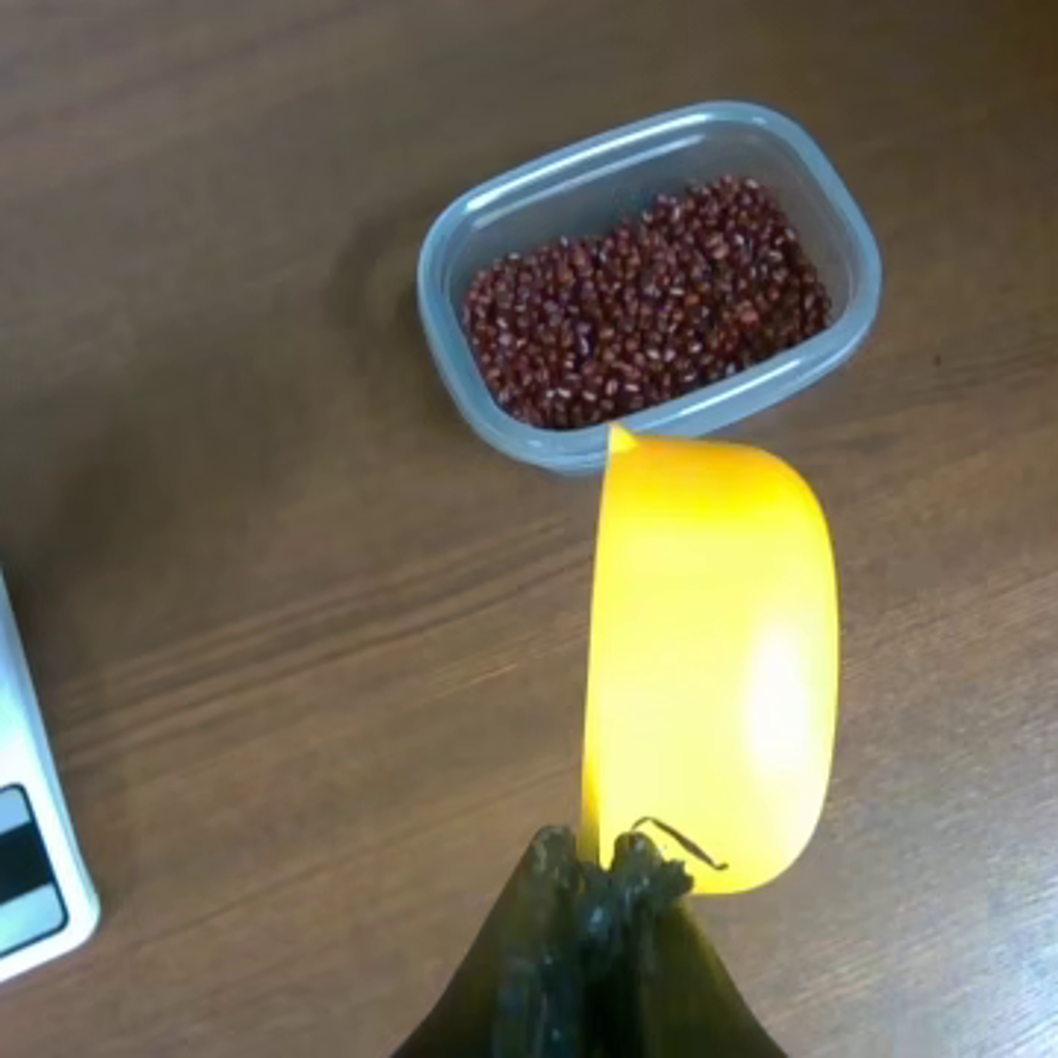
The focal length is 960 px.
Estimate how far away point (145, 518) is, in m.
0.396
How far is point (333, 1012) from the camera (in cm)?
33.9
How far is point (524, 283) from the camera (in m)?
0.375
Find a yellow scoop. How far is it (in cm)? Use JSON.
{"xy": [712, 686], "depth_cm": 9.6}
